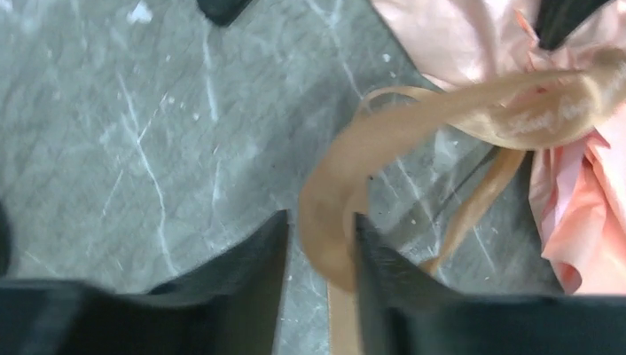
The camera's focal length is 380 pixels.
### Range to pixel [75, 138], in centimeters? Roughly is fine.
21

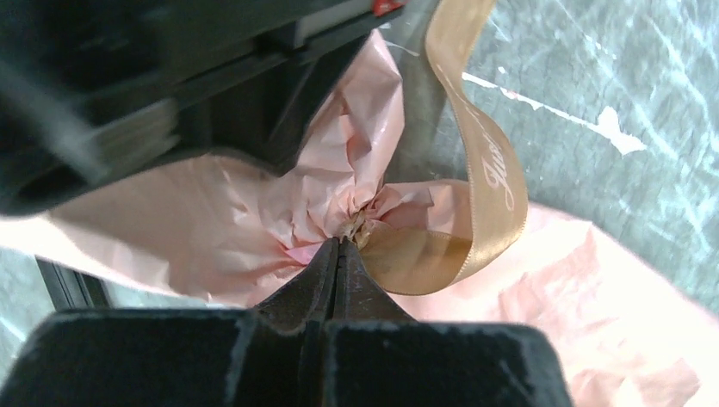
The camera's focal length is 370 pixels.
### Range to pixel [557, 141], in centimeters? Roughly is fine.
19

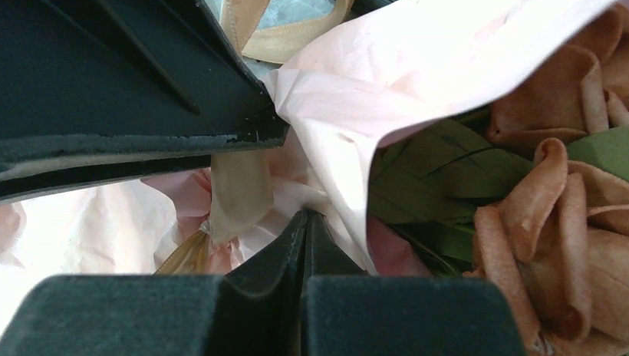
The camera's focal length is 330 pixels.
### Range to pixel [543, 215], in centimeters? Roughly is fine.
8

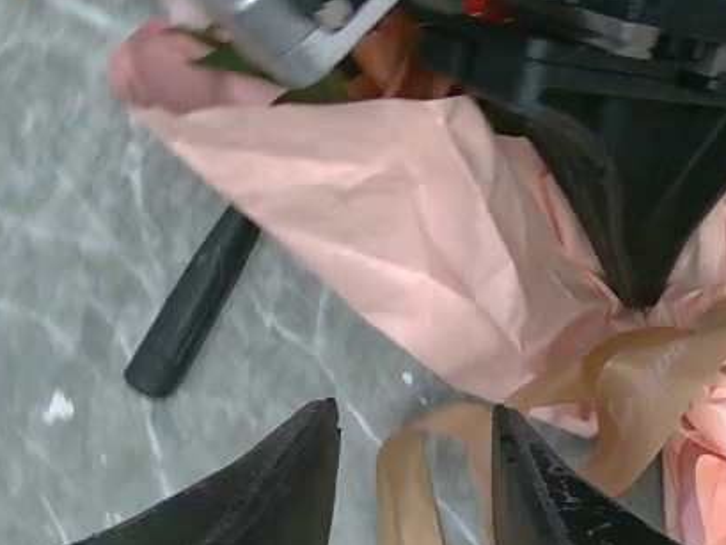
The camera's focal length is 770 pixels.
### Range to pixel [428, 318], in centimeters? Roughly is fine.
26

